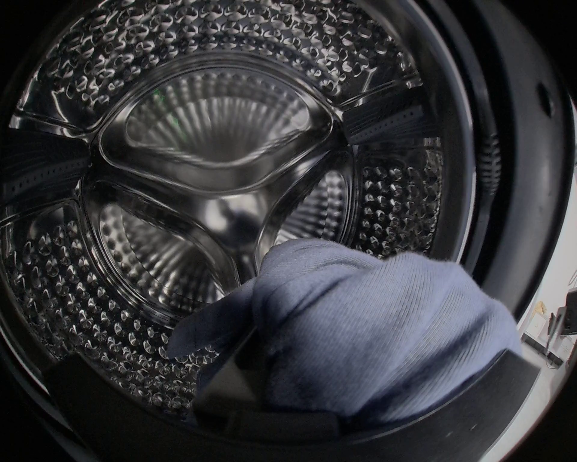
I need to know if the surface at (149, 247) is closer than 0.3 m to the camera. Yes.
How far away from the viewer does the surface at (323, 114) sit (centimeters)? 23.8 cm.
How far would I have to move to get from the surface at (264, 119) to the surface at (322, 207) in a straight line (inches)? 7.7 in.
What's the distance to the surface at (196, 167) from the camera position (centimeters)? 18.0 cm.
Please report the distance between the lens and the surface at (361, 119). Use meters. 0.205 m.
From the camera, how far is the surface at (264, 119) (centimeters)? 20.4 cm.
